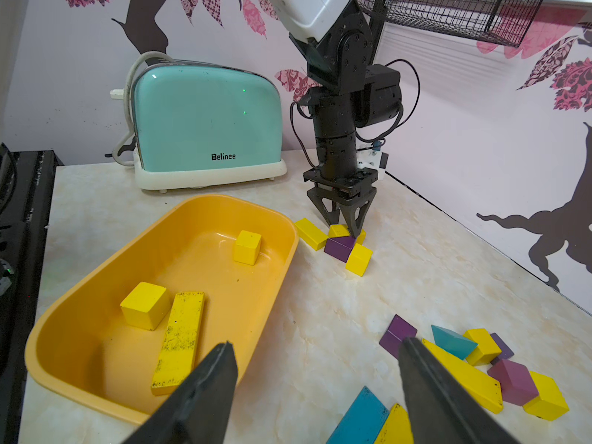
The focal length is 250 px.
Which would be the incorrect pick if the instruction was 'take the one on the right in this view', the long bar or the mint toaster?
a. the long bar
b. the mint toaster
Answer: b.
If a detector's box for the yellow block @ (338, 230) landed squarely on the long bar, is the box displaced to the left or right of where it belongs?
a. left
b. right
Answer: b.
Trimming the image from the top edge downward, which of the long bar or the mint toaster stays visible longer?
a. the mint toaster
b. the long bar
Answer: b.
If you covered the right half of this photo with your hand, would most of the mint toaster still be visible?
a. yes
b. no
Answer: a.
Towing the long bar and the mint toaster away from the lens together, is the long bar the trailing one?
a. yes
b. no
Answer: a.
